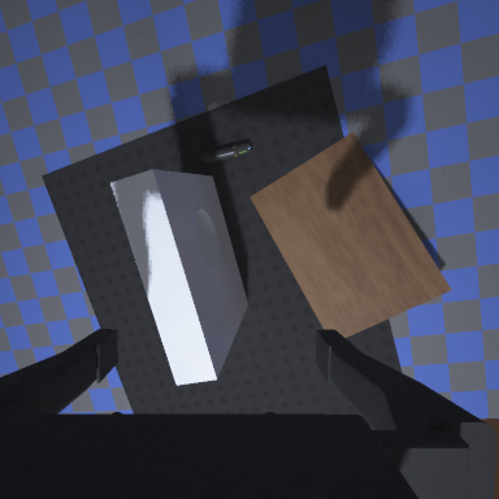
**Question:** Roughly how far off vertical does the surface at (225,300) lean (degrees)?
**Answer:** 0

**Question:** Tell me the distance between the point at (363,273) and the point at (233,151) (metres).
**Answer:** 0.154

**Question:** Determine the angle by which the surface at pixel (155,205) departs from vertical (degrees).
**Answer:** 89

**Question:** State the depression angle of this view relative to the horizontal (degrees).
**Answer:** 76

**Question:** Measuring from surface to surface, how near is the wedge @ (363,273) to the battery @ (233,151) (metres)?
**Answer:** 0.033

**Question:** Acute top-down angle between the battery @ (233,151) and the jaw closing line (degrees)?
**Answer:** 12

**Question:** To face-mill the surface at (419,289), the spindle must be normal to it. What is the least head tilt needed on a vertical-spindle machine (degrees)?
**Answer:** 12

